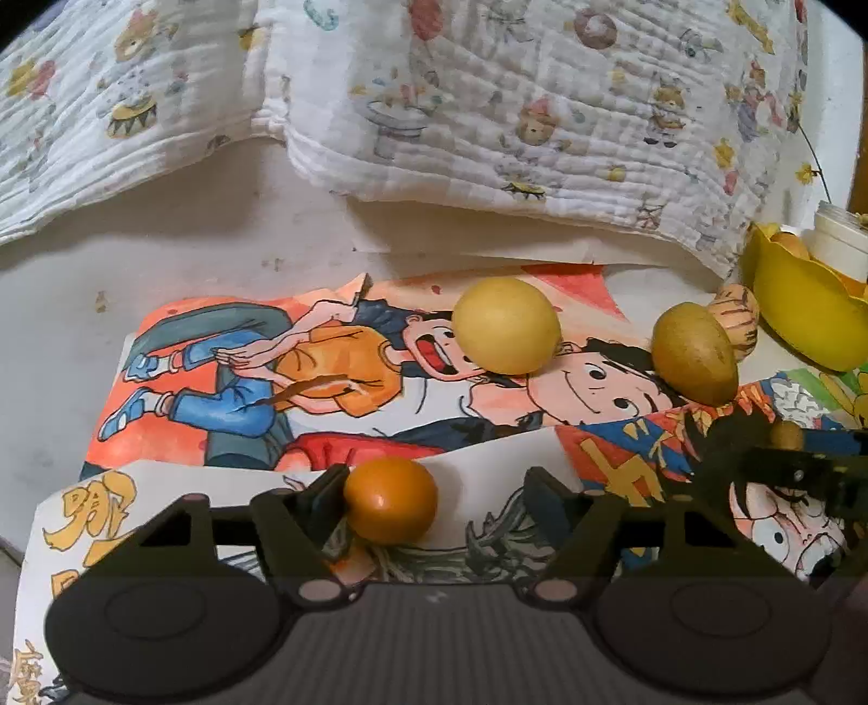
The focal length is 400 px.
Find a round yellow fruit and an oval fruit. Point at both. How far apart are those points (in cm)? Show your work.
Round yellow fruit: pixel (504, 324), depth ≈ 21.0 cm
Oval fruit: pixel (691, 351), depth ≈ 21.2 cm
Difference across the image ≈ 12.1 cm
Depth difference = 21.2 - 21.0 = 0.2 cm
Total distance = √(difference across the image² + depth difference²) = √(12.1² + 0.2²) = 12.1 cm
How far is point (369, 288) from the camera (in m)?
0.286
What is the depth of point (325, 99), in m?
0.145
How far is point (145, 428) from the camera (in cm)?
16.1
